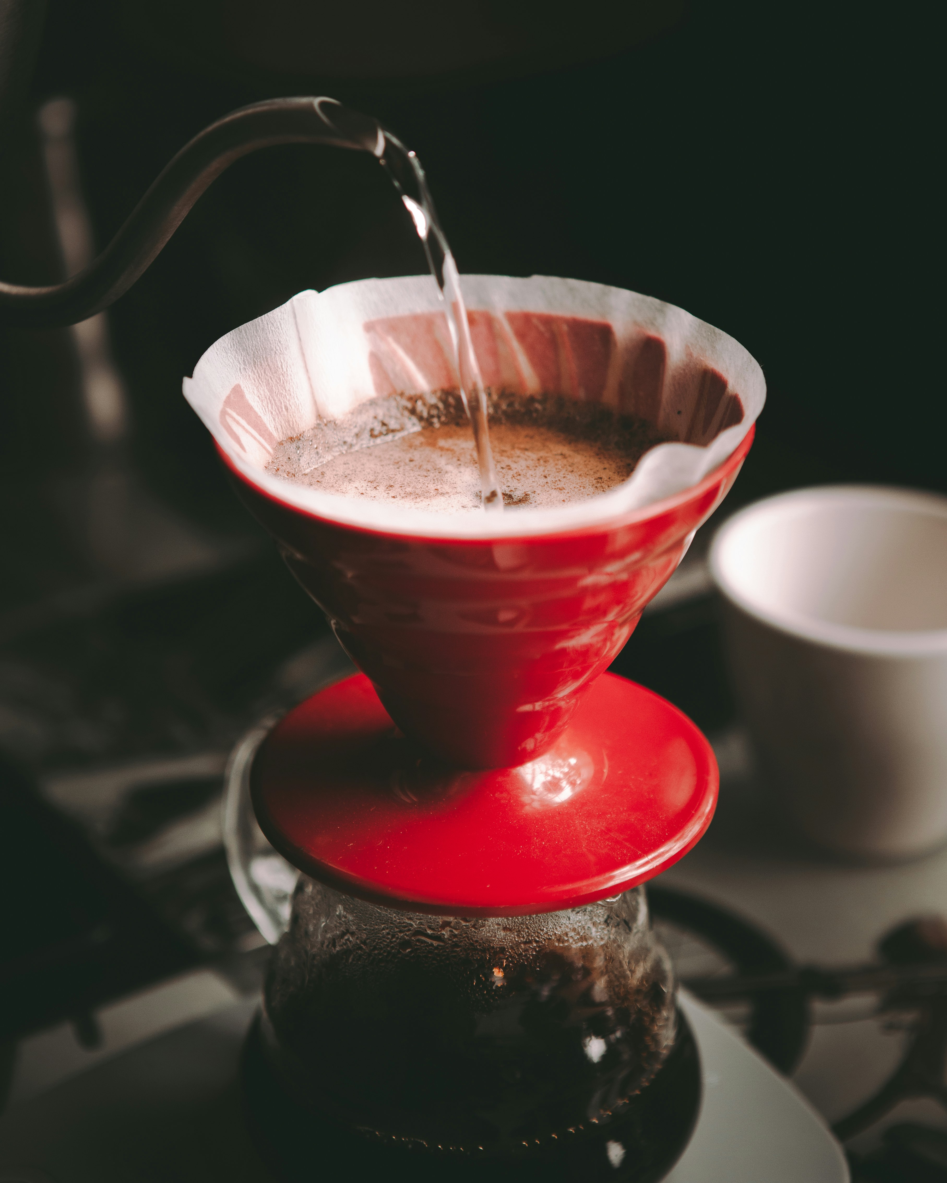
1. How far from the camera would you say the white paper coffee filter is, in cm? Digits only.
36.6
